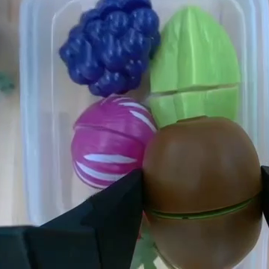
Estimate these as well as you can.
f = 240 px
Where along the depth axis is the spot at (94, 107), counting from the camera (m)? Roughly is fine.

It's about 0.14 metres away.

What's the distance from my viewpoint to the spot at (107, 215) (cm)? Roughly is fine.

That's 7 centimetres.

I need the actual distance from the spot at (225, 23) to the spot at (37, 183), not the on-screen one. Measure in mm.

It's about 178 millimetres.

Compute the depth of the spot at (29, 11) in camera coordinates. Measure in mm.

The camera is 190 millimetres from the spot at (29, 11).

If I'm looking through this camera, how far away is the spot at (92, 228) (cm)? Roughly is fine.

Roughly 6 centimetres.

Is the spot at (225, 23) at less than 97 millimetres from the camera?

No.

